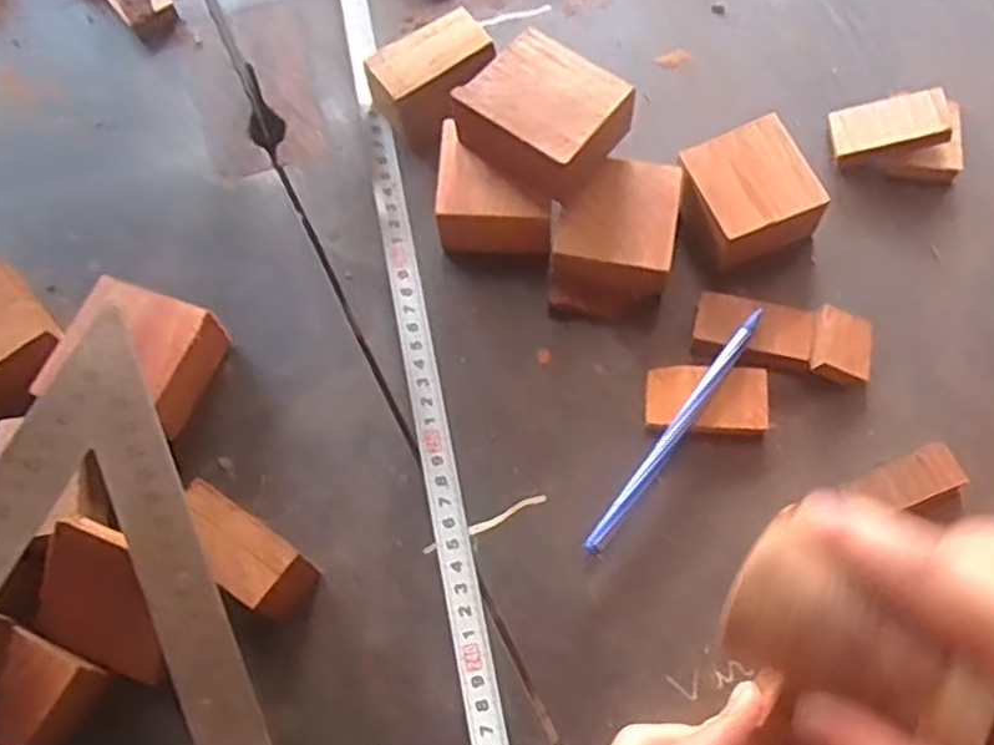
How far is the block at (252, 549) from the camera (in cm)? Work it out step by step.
Edges: (185, 491), (313, 593)
Real size: about 6.8 cm
Size in the image = sqrt((313 - 185)^2 + (593 - 491)^2) = 164 px
Focal length: about 830 px
Depth = focal length * real size / size in the image = 830 * 6.8 / 164 = 34.4 cm
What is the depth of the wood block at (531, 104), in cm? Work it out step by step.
Edges: (477, 73), (606, 158)
Real size: about 7.2 cm
Size in the image = sqrt((606 - 477)^2 + (158 - 73)^2) = 154 px
Depth = focal length * real size / size in the image = 830 * 7.2 / 154 = 38.8 cm
